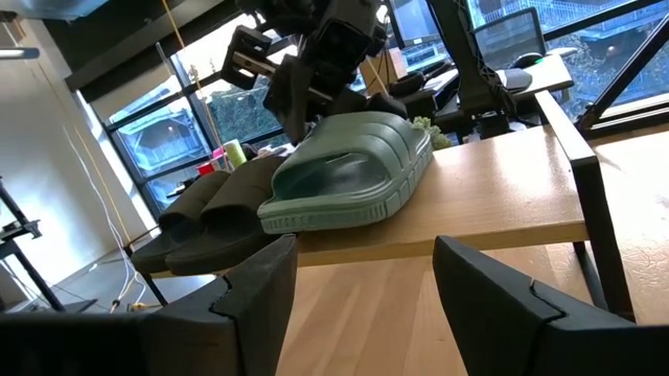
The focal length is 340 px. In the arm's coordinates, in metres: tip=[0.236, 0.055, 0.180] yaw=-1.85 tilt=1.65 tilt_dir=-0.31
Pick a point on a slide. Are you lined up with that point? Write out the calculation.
Slide: pixel (351, 168)
Going straight down, the gripper lands: below the image
Offset right in the image ≈ 0.000 m
Offset up in the image ≈ 0.141 m
Image right, in the arm's axes = (cos(yaw), sin(yaw)) = (cos(-1.85), sin(-1.85)) = (-0.276, -0.961)
Image up, in the arm's axes = (-sin(yaw), cos(yaw)) = (0.961, -0.276)
Move = offset right × image right + offset up × image up = 0.000 × (-0.276, -0.961) + 0.141 × (0.961, -0.276) = (0.136, -0.039) m
Goal = tip + move = (0.236, 0.055) + (0.136, -0.039) = (0.372, 0.016) m
Distance to move = √(0.136² + (-0.039)²) = 0.141 m
Lined up (within 0.02 m)? 0.141 ≥ 0.02, so no
